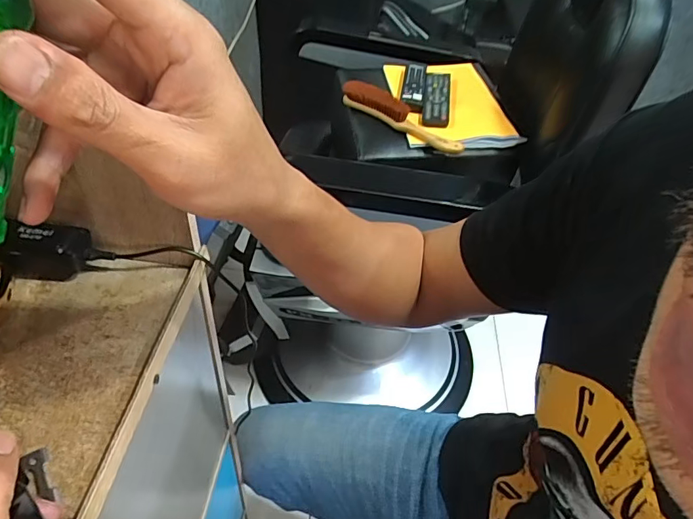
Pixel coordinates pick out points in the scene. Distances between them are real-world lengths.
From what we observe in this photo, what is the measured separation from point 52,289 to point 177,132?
269 millimetres

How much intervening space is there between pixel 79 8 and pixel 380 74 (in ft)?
3.067

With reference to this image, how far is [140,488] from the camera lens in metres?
0.706

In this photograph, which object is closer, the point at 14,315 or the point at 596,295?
the point at 596,295

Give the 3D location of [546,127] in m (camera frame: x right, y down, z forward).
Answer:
(0.320, -0.211, 0.764)

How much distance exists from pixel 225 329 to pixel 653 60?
106.7 centimetres

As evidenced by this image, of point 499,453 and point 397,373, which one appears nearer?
point 499,453

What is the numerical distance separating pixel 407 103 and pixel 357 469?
627 millimetres

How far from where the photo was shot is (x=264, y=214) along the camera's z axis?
9.54 inches

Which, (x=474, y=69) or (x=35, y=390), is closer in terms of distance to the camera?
(x=35, y=390)

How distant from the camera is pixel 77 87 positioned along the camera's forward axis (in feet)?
0.520

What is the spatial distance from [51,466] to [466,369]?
3.713 ft

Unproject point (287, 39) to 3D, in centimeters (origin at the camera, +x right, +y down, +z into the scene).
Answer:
(-13.1, -49.1, 106.7)

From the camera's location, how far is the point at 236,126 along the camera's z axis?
202mm

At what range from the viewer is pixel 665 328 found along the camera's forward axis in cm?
8.3

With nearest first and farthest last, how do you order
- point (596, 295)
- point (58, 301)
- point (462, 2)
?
1. point (596, 295)
2. point (58, 301)
3. point (462, 2)

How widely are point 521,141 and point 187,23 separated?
756 millimetres

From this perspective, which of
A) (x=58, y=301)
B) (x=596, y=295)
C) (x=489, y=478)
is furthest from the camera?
(x=489, y=478)

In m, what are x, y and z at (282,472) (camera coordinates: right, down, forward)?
(-0.091, 0.303, 0.679)

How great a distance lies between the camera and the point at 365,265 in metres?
0.358

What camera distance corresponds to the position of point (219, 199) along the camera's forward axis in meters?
0.212

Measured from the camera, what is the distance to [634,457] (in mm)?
255

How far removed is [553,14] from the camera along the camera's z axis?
0.839 meters
